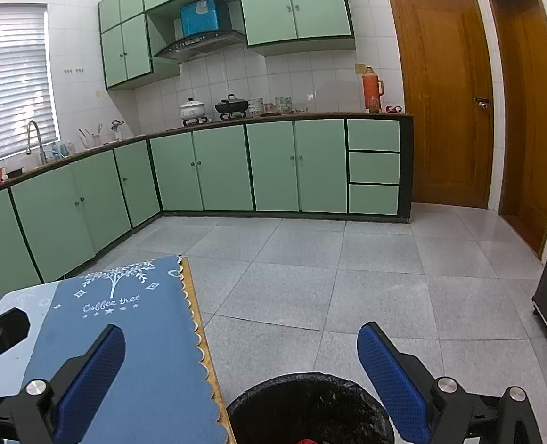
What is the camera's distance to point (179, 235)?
2.15 meters

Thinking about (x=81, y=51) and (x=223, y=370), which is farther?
(x=81, y=51)

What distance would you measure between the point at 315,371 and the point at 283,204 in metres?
1.49

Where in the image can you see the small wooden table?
(208, 346)

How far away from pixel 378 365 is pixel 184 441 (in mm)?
286

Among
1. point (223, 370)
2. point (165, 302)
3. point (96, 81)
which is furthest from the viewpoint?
point (96, 81)

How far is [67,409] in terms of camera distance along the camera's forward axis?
0.05m

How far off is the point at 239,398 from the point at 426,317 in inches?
37.35

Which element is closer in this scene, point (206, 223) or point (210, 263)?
point (210, 263)

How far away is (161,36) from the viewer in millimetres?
2231

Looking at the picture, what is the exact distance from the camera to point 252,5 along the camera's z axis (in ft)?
5.79

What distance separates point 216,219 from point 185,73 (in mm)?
1571

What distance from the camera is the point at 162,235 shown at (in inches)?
85.60

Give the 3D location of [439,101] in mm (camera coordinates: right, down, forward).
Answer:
(1455, -1054, 2052)

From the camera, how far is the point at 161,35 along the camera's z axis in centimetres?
223.1

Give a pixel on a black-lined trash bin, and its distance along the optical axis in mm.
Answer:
[312, 398], 554 mm

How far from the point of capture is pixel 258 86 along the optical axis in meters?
2.46

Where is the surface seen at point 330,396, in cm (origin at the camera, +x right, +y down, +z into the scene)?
(13.3, 37.2, 53.7)

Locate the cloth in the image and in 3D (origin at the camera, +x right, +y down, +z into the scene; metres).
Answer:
(137, 369), at (-0.198, 0.219, 0.354)

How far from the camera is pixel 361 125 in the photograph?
1843mm
